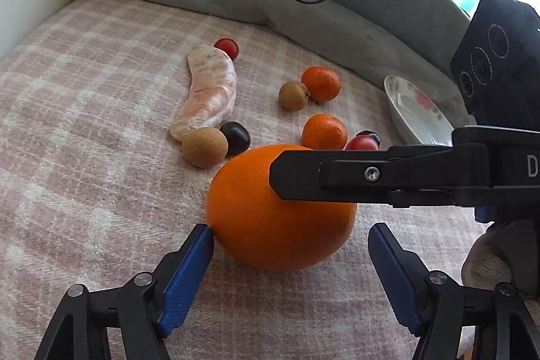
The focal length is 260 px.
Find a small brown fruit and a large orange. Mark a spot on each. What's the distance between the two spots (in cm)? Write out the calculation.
Small brown fruit: at (203, 146), depth ≈ 14.4 cm
Large orange: at (270, 232), depth ≈ 10.1 cm
Gap in the image plane ≈ 5.7 cm
Depth gap = 14.4 - 10.1 = 4.3 cm
Straight-line distance = √(gap in the image plane² + depth gap²) = √(5.7² + 4.3²) = 7.1 cm
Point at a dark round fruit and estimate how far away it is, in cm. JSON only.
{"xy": [238, 136], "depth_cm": 16.9}
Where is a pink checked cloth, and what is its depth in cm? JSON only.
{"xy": [80, 187], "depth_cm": 10.5}
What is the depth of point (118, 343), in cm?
7.4
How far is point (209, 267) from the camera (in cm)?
12.1
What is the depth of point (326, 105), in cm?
27.0
